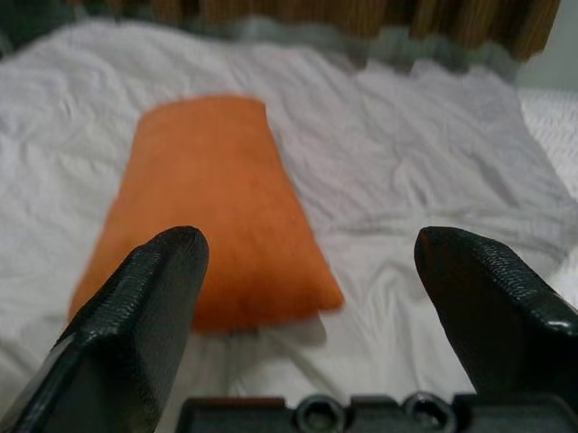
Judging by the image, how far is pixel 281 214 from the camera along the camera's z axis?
1.137 ft

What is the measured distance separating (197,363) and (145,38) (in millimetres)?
936

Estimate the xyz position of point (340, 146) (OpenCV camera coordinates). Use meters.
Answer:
(0.099, -0.124, 0.688)

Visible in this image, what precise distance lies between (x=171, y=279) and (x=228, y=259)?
22.9cm

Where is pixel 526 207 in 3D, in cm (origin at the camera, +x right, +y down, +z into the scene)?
(35.7, -0.8, 54.3)

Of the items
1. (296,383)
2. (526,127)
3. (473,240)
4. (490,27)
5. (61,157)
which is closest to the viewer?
(473,240)

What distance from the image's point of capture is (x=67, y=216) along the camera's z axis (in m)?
0.491

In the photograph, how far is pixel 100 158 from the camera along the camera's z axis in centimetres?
59.4

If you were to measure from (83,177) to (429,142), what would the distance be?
2.001 ft

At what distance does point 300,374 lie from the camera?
32.3 cm

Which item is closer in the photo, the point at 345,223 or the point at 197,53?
the point at 345,223

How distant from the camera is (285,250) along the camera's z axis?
312mm

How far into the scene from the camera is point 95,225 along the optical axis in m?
0.481

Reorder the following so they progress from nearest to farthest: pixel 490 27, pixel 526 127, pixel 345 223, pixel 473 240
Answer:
pixel 473 240 < pixel 345 223 < pixel 526 127 < pixel 490 27

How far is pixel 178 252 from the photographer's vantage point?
0.271 feet

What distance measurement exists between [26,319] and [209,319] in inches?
9.20

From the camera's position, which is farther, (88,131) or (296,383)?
(88,131)

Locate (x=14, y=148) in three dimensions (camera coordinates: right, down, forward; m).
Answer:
(-0.445, -0.105, 0.594)

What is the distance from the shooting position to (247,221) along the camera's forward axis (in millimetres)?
327

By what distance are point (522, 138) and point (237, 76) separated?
63.7cm

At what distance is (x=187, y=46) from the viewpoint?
974 mm

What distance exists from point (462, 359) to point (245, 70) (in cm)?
91.6

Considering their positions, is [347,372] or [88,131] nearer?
[347,372]
